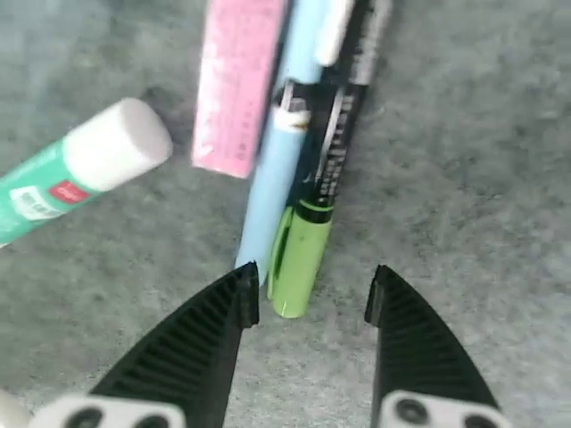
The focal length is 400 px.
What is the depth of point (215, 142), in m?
0.11
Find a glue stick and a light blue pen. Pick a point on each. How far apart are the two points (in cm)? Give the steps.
Glue stick: at (81, 170), depth: about 11.5 cm
Light blue pen: at (277, 170), depth: about 11.4 cm
Gap in the image plane: about 5.6 cm
Depth gap = 11.5 - 11.4 = 0.1 cm
Total distance = sqrt(gap in the image plane^2 + depth gap^2) = sqrt(5.6^2 + 0.1^2) = 5.6 cm
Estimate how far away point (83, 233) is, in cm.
14.8
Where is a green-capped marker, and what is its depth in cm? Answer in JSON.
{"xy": [308, 224], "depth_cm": 12.1}
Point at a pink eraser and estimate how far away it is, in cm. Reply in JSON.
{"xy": [234, 85], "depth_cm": 10.1}
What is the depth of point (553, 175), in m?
0.12
